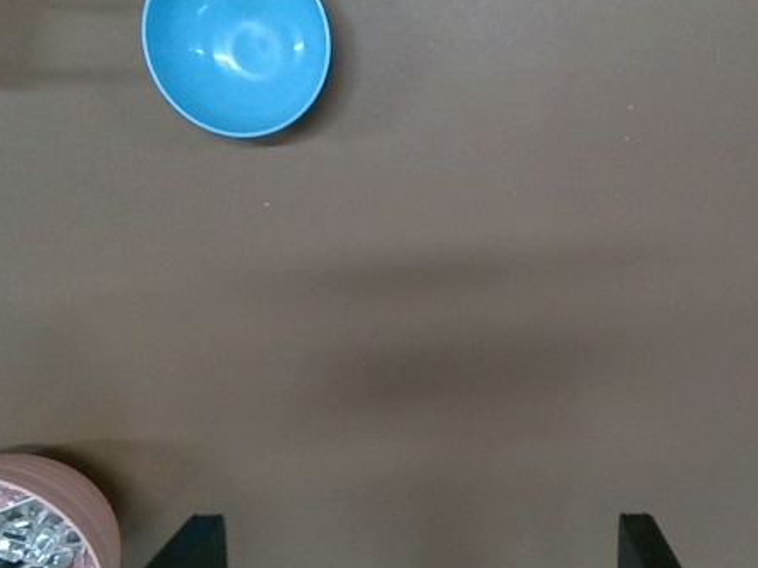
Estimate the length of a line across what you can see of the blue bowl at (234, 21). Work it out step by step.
Actual size ≈ 13.1 cm
Edges: (143, 38), (330, 38)
Size in pixels = 330 - 143 = 187 px
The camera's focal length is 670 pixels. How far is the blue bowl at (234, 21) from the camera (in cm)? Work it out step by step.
Depth = focal length × actual size / size in pixels = 670 × 13.1 / 187 = 46.9 cm
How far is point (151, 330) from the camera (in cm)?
57.8
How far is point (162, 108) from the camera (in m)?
0.531
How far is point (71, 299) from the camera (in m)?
0.570
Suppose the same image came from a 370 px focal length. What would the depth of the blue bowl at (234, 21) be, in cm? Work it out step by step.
Depth = focal length × actual size / size in pixels = 370 × 13.1 / 187 = 25.9 cm
